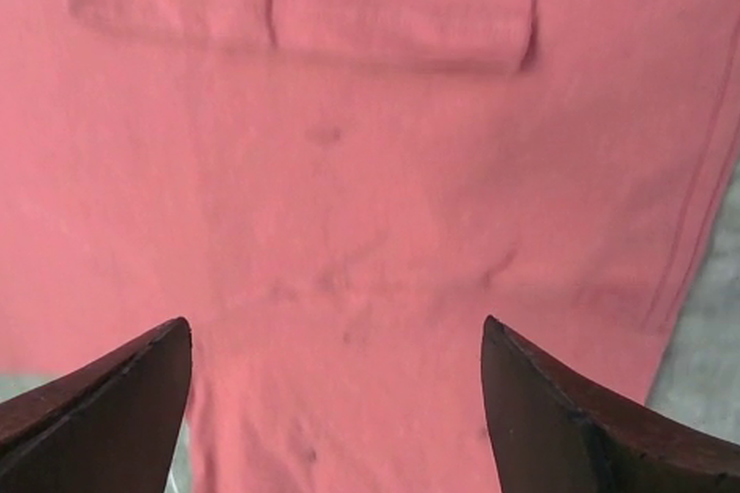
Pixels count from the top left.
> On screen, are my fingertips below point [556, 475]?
no
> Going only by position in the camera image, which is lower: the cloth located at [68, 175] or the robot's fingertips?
the robot's fingertips
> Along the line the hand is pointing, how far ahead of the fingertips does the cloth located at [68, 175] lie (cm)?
14.2 centimeters
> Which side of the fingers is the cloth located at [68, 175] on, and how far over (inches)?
5.4 inches left
